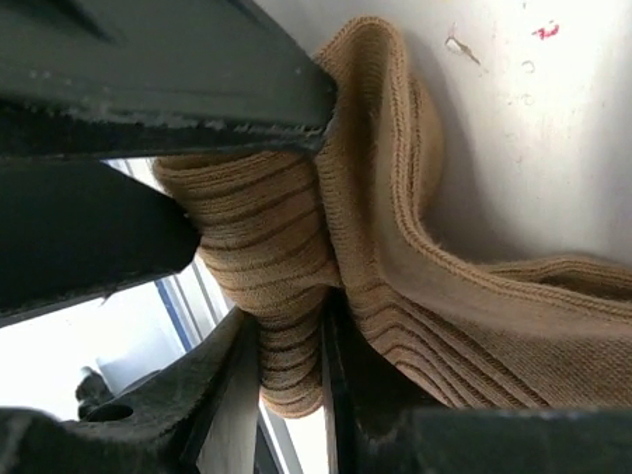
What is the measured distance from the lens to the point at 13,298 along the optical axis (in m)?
0.089

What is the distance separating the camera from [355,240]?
0.373ft

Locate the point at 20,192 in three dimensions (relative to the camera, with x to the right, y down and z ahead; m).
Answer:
(-0.053, -0.008, 0.098)

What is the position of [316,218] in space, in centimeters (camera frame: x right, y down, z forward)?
(0.0, -0.4, 11.6)

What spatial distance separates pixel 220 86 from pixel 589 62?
5.0 cm

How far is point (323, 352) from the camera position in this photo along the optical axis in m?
0.118

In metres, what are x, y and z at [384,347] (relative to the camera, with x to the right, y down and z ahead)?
(0.015, 0.025, 0.123)

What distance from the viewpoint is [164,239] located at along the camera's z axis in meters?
0.112

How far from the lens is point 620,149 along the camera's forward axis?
0.078 m

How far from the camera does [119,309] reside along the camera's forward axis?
422mm

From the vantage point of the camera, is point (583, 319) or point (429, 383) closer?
point (583, 319)

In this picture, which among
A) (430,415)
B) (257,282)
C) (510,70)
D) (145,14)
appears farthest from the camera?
(257,282)

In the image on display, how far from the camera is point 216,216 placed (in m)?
0.112

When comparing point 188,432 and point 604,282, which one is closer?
point 188,432

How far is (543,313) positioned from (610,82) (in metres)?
0.037

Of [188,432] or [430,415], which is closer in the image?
[430,415]

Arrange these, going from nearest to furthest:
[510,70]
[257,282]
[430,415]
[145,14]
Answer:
[430,415]
[145,14]
[510,70]
[257,282]

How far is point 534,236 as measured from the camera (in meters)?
0.097

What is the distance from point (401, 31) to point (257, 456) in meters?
0.266

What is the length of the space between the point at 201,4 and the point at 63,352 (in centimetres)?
98.4

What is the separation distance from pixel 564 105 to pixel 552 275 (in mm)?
29

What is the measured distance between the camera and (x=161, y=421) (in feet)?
0.225
